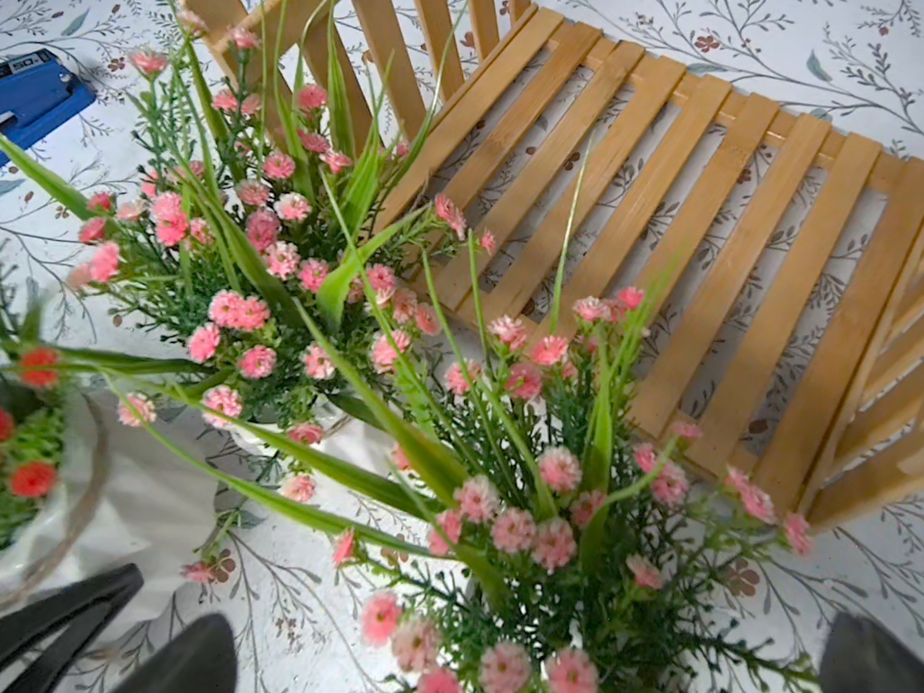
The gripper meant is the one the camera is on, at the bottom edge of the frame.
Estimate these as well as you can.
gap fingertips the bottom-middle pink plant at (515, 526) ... 4.9 cm.
